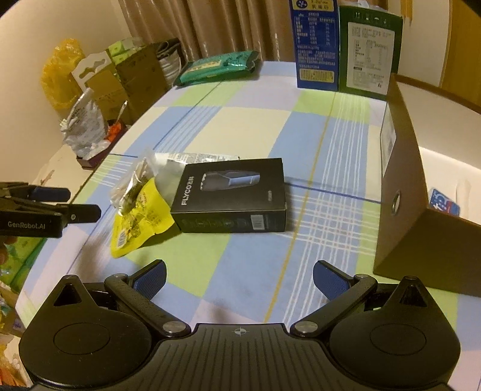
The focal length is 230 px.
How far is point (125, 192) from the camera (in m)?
0.273
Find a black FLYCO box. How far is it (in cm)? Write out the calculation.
Pixel: (231, 195)
Opposite edges: (174, 197), (285, 195)
Apparent span = sqrt((285 - 174)**2 + (197 - 195)**2) = 111 px
Real span ~ 12.5 cm
Distance = focal length * real span / apparent span = 230 * 12.5 / 111 = 25.9 cm
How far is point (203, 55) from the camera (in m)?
1.302
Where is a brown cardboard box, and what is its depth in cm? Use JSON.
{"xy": [403, 186], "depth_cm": 16.0}
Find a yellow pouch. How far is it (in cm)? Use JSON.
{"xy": [138, 219], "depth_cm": 26.6}
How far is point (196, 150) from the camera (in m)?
0.365
